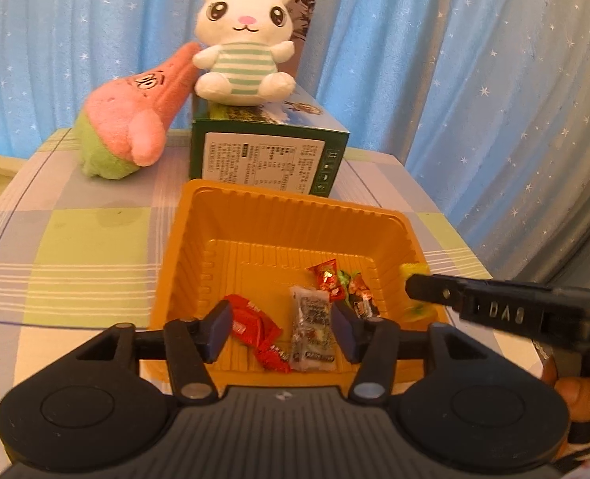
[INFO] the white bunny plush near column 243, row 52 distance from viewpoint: 29cm
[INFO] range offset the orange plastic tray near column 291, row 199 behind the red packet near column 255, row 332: 8cm
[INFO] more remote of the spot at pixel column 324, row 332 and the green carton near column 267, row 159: the green carton near column 267, row 159
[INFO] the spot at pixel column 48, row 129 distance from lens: 65cm
